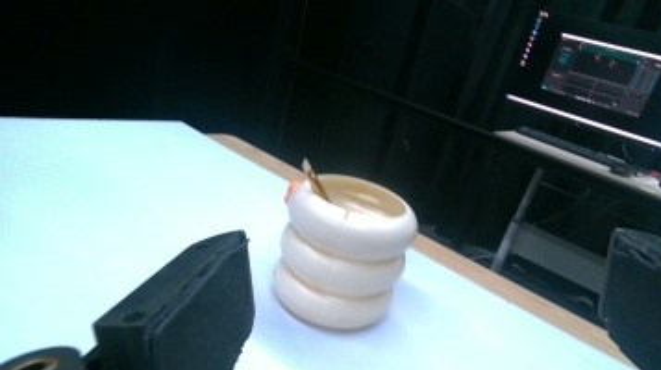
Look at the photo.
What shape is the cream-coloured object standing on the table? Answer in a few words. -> Round, like three stacked rings
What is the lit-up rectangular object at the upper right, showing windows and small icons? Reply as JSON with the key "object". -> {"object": "computer monitor"}
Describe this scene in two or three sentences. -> A cream-coloured ribbed container stands on a white table with a wooden-coloured edge, with something thin and brown poking out of its top. Dark gripper fingers reach in from the left and right sides. In the dark background, a computer screen is lit up with a keyboard in front of it.
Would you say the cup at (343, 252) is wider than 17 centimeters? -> No
